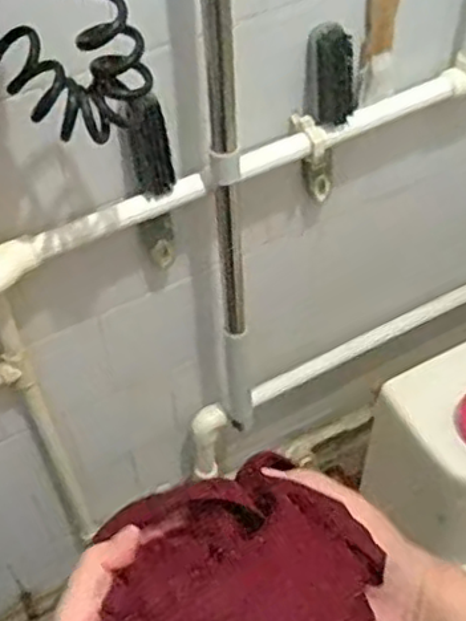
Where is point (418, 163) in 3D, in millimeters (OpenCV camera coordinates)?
(253, -200, 1112)

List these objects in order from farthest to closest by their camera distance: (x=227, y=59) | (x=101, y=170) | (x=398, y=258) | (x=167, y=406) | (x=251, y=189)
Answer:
(x=398, y=258) → (x=167, y=406) → (x=251, y=189) → (x=101, y=170) → (x=227, y=59)

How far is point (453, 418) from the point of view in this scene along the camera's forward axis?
918mm

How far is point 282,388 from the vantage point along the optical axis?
1.237m

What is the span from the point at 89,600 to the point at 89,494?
76.4cm

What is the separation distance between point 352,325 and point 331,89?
50.9 cm

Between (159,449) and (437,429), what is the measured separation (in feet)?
1.357

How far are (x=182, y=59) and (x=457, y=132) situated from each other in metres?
0.488

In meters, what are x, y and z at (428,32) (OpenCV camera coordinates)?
(0.214, -0.307, 0.902)

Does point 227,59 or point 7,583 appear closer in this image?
point 227,59

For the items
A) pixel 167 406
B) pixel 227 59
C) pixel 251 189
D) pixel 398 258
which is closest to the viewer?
pixel 227 59

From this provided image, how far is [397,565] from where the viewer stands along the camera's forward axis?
44.8 centimetres

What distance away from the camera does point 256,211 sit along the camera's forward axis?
92.8cm

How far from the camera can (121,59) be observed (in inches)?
22.93

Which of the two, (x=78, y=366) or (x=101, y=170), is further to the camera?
(x=78, y=366)

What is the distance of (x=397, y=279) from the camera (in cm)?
122.6

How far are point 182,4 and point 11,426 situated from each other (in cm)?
54.0

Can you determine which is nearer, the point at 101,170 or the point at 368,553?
the point at 368,553

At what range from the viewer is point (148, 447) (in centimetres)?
112.9

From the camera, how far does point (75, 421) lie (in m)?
1.006

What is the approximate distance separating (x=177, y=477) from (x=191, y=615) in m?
0.814

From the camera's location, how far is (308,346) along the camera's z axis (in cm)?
122.6

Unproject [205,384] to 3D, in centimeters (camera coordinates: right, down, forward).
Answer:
(-3.9, 10.1, 108.6)
